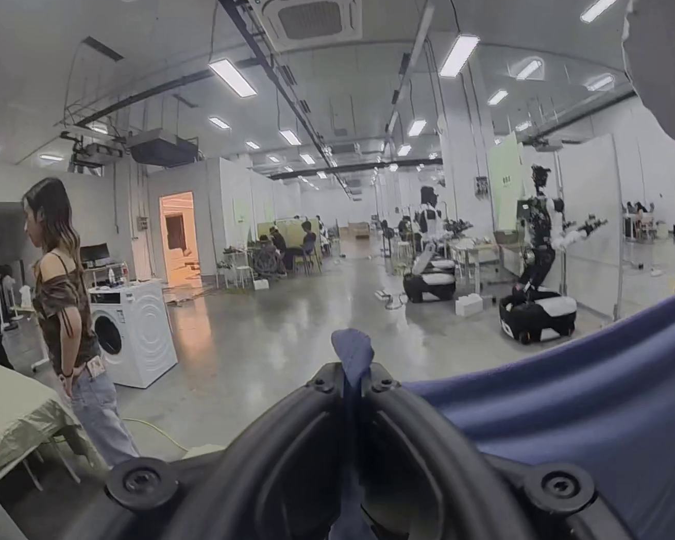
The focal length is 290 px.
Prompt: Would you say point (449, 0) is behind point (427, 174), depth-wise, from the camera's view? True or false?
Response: False

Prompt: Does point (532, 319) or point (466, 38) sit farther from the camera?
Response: Point (466, 38)

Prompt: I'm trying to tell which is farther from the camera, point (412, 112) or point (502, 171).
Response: Point (412, 112)

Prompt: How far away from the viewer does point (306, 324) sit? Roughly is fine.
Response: 3.7 metres

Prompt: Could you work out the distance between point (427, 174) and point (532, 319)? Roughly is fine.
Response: 5.9 metres

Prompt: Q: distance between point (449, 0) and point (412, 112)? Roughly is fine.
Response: 3.1 metres

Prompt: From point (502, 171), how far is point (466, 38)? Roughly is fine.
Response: 1.9 metres

